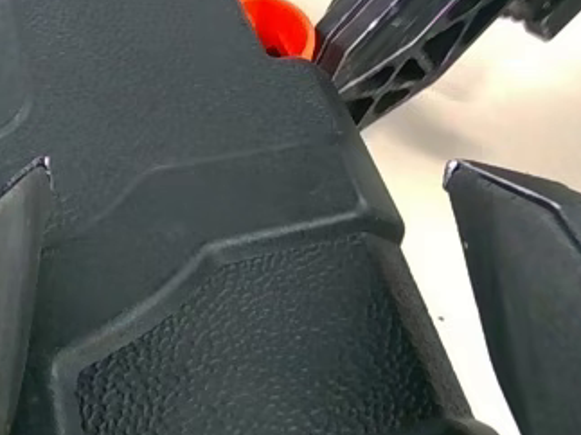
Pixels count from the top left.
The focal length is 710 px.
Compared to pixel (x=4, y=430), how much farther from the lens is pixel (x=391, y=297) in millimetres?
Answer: 37 mm.
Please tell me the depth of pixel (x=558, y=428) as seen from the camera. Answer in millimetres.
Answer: 82 mm.
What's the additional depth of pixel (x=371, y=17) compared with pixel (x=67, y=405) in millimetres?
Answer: 64 mm.
